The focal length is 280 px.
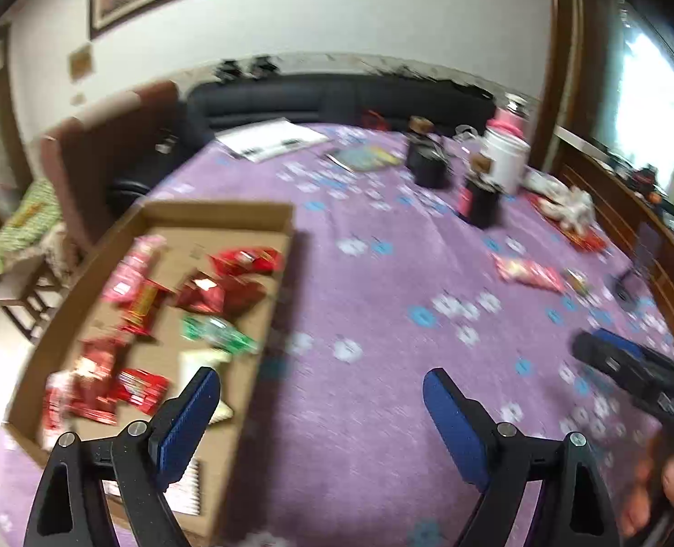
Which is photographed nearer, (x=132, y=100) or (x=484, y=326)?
(x=484, y=326)

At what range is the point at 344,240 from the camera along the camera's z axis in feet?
0.982

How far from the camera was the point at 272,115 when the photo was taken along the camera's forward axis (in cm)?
125.4

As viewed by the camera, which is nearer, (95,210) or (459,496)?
(459,496)

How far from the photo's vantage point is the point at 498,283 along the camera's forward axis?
268 millimetres

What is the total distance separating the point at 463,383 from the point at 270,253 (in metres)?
0.202

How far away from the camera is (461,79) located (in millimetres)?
1264

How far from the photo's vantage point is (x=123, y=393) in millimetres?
142

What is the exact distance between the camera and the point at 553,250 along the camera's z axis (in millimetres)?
312

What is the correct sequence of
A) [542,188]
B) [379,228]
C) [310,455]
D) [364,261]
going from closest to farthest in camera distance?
[310,455], [364,261], [379,228], [542,188]

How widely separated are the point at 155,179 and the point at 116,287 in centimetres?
108.6

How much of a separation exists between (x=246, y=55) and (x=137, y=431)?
1.817 m

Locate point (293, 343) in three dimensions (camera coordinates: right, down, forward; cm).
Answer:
(-3.2, 5.3, 20.6)

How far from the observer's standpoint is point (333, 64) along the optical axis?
4.196 feet

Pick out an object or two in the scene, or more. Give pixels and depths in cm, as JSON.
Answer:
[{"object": "pink snack packet", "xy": [526, 271], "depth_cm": 26.3}, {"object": "shallow cardboard tray", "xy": [215, 212], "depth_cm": 28.9}]

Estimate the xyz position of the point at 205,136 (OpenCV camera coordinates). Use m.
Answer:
(-0.701, -0.758, 1.282)

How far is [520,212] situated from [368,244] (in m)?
0.257

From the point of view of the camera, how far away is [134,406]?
0.478 ft
